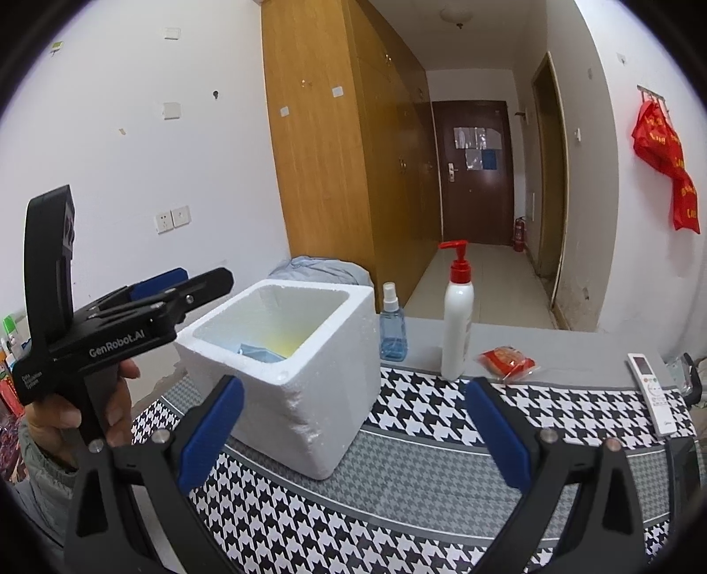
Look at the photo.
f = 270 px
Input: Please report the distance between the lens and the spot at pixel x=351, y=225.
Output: 147.3 centimeters
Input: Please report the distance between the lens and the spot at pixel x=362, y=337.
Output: 29.3 centimeters
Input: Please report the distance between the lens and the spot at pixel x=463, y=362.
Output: 36.3 centimeters
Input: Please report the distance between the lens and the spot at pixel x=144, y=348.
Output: 10.2 centimeters
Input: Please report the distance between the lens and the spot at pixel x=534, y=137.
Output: 196.0 centimeters
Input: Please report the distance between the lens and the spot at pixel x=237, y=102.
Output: 110.3 centimeters
